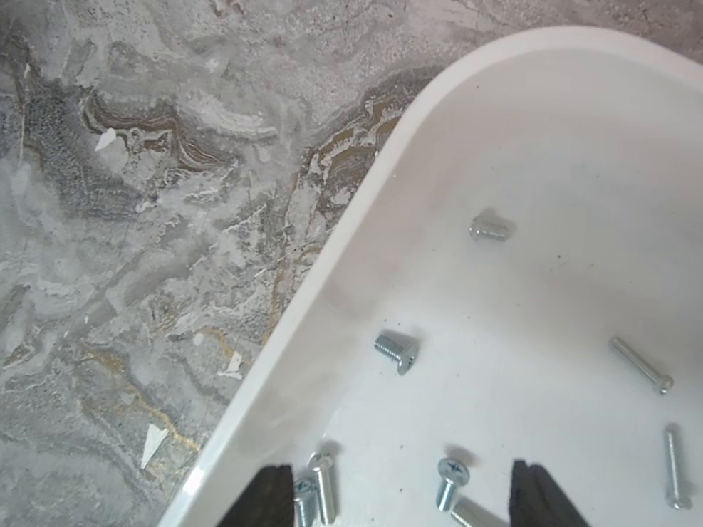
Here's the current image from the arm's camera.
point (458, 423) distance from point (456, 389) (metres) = 0.012
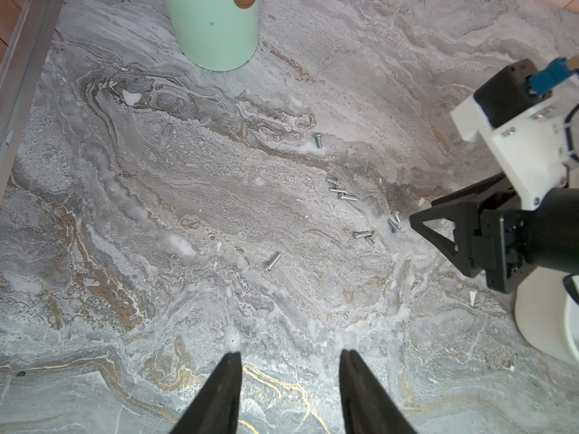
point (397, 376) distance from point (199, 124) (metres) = 0.365
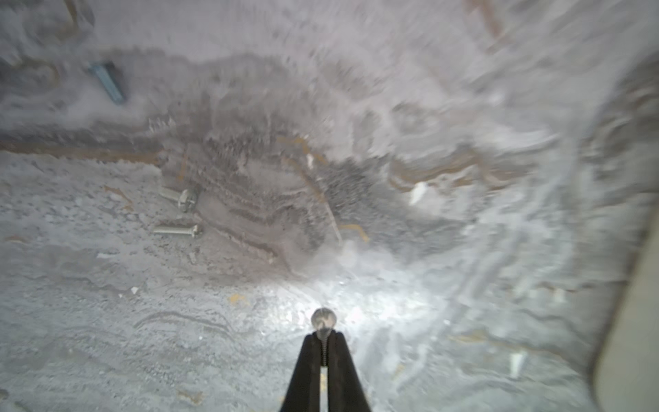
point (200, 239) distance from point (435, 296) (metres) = 0.136
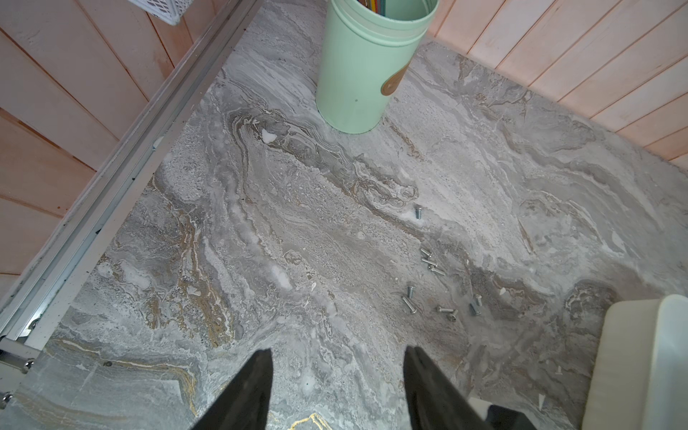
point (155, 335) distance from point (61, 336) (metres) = 0.084
